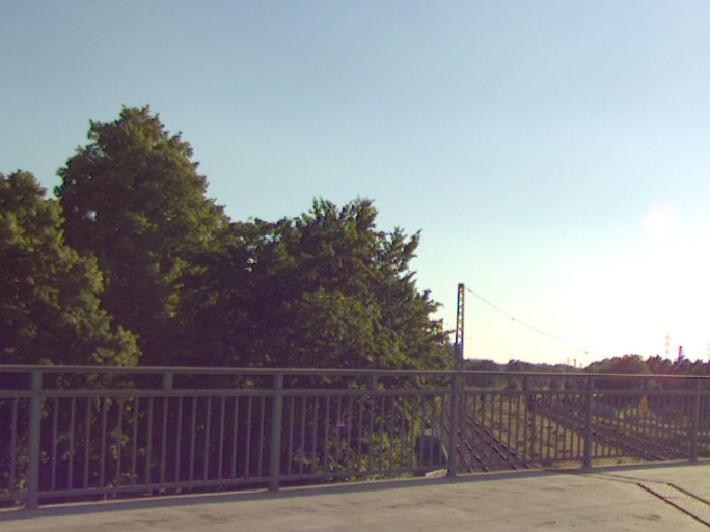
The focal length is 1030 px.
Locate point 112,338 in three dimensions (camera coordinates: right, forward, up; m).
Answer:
(-9.05, 39.19, -2.68)

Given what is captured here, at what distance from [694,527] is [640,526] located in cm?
45

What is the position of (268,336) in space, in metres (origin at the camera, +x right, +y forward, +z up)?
(-2.77, 33.51, -2.23)

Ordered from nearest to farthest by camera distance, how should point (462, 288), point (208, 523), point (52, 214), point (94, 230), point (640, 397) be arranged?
point (208, 523) → point (640, 397) → point (52, 214) → point (94, 230) → point (462, 288)

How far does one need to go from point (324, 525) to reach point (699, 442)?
8342mm

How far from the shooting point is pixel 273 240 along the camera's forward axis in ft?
119

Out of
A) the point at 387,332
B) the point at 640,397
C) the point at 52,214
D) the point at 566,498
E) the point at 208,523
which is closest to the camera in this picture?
the point at 208,523

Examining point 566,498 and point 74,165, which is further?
point 74,165

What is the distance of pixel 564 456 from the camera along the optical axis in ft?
41.5

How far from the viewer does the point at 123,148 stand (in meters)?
48.5

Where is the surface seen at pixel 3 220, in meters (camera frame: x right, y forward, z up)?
(-12.18, 36.89, 1.46)

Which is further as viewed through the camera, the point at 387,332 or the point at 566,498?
the point at 387,332

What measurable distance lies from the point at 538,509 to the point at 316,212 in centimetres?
3106

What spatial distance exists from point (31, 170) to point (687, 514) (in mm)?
34812

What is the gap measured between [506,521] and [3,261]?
31.4 metres

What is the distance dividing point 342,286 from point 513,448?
77.9 feet

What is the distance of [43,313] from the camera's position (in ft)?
131

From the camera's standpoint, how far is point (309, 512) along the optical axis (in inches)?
335

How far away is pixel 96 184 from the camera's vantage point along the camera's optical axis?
1905 inches

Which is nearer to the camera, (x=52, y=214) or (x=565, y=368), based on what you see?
(x=565, y=368)

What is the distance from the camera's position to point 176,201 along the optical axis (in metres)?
48.8

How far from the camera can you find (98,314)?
4161cm

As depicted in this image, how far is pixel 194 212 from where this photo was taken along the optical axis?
165 ft
